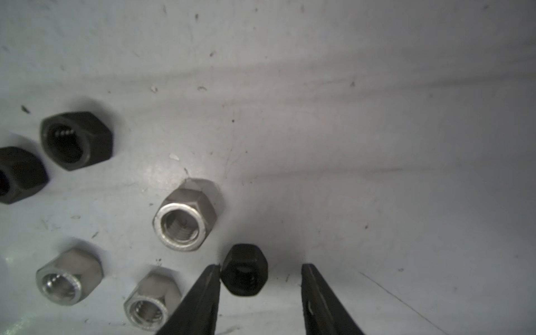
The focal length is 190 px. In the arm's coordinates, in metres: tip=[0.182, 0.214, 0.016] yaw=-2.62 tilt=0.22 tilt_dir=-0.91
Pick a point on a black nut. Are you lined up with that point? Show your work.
Black nut: at (244, 269)
Going straight down, the gripper lands at: (262, 274)
Offset right in the image ≈ -0.008 m
Offset up in the image ≈ 0.007 m
Image right, in the arm's axes = (cos(yaw), sin(yaw)) = (cos(-2.62), sin(-2.62)) = (-0.867, -0.498)
Image up, in the arm's axes = (-sin(yaw), cos(yaw)) = (0.498, -0.867)
Move = offset right × image right + offset up × image up = -0.008 × (-0.867, -0.498) + 0.007 × (0.498, -0.867) = (0.010, -0.002) m
Target = tip + move = (0.182, 0.214) + (0.010, -0.002) = (0.192, 0.212) m
Length of the move = √(0.010² + (-0.002)²) = 0.010 m
Lined up (within 0.02 m)? 0.010 < 0.02, so yes
